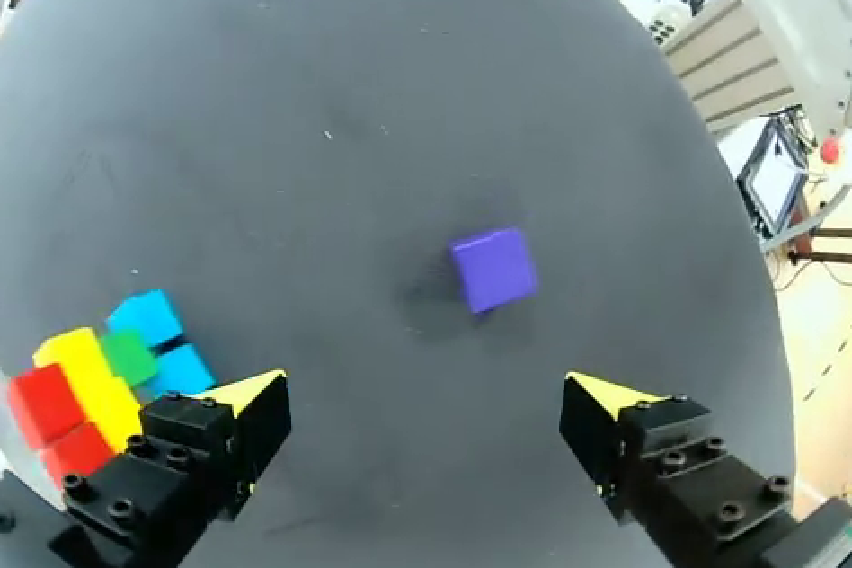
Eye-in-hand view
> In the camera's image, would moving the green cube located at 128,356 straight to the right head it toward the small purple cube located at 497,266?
Yes
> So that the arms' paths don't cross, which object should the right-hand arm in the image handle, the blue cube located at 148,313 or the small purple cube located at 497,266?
The small purple cube
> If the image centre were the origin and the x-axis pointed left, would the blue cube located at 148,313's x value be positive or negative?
Positive
